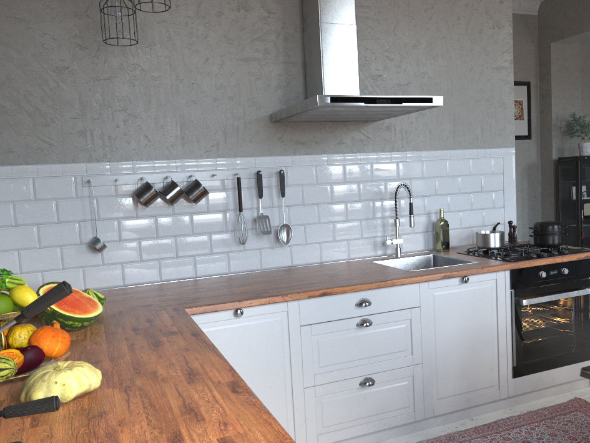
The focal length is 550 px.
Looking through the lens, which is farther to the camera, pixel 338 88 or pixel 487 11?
pixel 487 11

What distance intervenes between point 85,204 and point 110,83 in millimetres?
649

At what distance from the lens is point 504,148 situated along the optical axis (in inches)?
151

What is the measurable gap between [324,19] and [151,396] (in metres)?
2.37

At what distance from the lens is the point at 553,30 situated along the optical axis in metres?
6.19

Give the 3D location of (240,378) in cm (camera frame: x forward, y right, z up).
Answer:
(148, -15, -42)

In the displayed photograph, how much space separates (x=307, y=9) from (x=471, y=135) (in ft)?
4.72

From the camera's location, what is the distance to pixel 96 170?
292 centimetres

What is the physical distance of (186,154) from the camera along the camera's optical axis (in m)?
3.11

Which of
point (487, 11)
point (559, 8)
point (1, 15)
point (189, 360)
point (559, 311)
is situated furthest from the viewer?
point (559, 8)

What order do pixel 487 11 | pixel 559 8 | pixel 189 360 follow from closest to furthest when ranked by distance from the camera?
pixel 189 360 < pixel 487 11 < pixel 559 8

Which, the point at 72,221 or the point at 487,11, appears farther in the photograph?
the point at 487,11

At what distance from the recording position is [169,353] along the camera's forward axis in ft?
5.74

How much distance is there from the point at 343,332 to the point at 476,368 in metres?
0.85

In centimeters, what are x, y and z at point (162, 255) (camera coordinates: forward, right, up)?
(305, -72, -19)

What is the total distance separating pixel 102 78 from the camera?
9.66 ft

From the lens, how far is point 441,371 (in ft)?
9.51

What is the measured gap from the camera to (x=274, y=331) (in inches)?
101

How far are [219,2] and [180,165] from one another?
947mm

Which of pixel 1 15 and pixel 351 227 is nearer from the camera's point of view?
pixel 1 15

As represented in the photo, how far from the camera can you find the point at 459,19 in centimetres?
370

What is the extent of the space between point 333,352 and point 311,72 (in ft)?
5.22

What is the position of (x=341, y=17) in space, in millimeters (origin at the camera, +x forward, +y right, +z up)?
(3133, 263, 1157)
